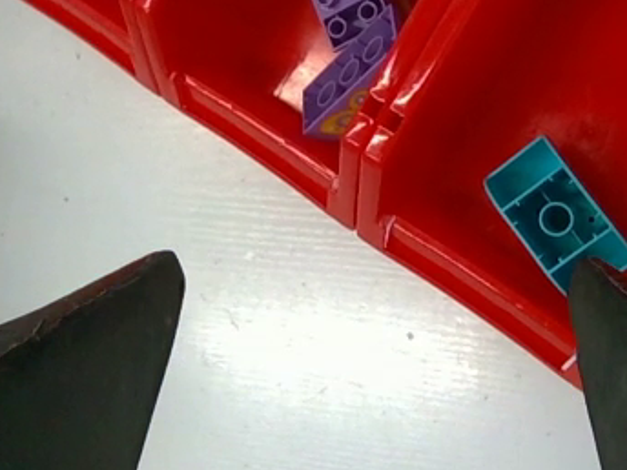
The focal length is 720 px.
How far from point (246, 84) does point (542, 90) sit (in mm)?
143

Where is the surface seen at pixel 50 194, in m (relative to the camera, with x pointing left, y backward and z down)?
(0.151, -0.433, -0.025)

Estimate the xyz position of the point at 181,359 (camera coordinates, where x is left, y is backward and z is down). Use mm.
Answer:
(70, -401, 66)

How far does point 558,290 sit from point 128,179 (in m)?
0.24

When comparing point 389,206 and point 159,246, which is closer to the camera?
point 389,206

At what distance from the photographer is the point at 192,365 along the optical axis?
15.67 inches

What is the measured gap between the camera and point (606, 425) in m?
0.12

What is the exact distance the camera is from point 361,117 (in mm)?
263

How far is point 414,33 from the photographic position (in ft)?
0.82

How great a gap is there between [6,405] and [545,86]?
0.885ft

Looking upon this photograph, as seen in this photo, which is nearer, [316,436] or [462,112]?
[462,112]

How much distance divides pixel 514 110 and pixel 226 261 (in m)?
0.17

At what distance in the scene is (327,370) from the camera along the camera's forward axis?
0.36 metres

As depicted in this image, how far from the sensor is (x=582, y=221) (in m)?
0.28

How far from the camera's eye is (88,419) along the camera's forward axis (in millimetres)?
114

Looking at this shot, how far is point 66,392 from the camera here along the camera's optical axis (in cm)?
10.7

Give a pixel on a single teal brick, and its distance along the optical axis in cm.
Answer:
(556,219), 28.0 cm

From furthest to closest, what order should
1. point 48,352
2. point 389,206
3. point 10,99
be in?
point 10,99
point 389,206
point 48,352
